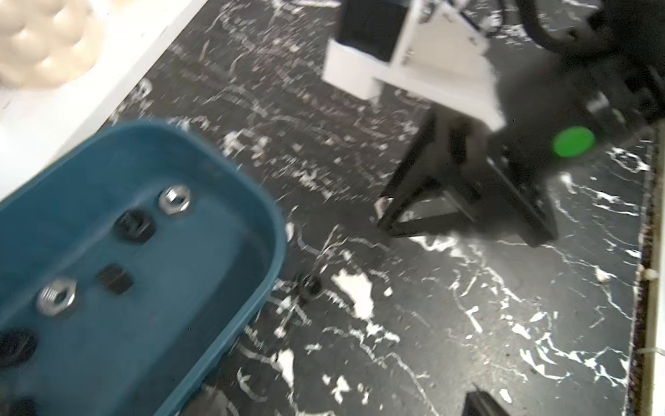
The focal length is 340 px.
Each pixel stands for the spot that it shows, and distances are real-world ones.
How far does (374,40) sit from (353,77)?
0.02m

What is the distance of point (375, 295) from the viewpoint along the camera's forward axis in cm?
26.9

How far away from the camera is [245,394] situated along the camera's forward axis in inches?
9.23

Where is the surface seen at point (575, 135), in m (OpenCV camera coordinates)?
(0.117, -0.033, 0.157)

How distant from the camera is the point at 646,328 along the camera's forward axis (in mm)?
275

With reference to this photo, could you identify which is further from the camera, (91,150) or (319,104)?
(319,104)

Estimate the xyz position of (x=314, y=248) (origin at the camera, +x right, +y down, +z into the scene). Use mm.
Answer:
(-15, 32, 284)

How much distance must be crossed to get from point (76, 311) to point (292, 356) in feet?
0.53

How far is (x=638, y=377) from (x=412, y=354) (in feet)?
0.62

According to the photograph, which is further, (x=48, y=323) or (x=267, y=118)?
(x=267, y=118)

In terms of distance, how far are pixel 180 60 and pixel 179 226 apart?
18.4 cm

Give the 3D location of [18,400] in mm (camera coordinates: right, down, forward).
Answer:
(-200, 116, 221)

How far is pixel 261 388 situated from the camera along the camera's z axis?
0.776 ft

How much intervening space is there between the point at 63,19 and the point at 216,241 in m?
0.21

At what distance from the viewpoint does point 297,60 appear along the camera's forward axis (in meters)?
0.38

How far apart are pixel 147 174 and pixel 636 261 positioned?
439mm

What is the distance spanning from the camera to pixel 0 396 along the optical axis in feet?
0.73

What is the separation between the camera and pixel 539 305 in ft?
0.89

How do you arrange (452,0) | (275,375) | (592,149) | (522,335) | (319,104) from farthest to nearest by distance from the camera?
(452,0), (319,104), (522,335), (275,375), (592,149)

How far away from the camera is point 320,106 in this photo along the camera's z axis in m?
0.35

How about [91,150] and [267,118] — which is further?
[267,118]

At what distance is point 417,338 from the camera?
25.6cm

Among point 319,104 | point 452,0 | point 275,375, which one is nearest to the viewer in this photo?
point 275,375
